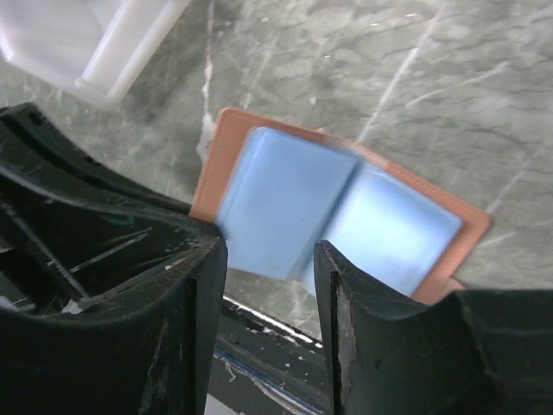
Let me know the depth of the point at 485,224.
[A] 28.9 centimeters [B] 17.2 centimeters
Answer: B
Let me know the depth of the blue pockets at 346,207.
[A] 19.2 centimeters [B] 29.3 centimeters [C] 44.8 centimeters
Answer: A
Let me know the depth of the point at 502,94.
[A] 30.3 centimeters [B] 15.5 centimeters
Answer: B
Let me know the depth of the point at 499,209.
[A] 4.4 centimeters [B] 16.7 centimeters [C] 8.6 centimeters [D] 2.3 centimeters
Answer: B
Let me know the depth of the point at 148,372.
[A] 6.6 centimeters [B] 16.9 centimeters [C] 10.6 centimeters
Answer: A
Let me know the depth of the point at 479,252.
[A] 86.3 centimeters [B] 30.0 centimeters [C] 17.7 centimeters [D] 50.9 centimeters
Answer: C
